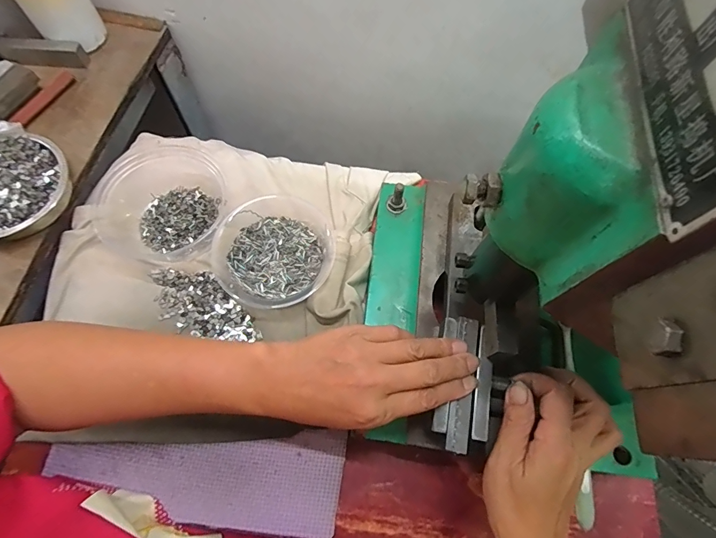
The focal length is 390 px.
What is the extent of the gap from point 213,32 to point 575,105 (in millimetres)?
550

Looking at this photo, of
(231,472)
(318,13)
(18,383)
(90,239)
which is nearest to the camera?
(18,383)

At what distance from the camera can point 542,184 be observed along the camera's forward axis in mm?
162

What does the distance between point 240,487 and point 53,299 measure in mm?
294

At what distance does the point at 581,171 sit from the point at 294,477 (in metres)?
0.344

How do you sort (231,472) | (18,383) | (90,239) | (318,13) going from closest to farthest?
1. (18,383)
2. (231,472)
3. (90,239)
4. (318,13)

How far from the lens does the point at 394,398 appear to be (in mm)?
262

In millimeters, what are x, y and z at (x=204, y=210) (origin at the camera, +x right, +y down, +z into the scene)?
(-182, -69, 458)

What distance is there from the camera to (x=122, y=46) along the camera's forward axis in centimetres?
52.8

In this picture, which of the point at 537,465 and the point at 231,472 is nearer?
the point at 537,465

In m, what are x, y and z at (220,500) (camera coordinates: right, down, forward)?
(-0.125, 0.210, 0.352)

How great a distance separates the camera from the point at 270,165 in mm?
488

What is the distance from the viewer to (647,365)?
135 millimetres

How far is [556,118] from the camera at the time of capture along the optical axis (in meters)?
0.151

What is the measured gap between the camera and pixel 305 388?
0.273 metres

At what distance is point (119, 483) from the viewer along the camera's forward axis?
1.156ft

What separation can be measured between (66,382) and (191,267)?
0.198m

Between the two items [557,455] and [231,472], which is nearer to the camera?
[557,455]

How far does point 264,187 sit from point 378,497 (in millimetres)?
356

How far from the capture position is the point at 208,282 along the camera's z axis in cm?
42.6

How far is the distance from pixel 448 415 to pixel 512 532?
0.267 feet

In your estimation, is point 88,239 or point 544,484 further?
point 88,239

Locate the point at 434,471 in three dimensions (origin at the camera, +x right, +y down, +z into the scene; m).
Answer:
(0.074, 0.194, 0.371)
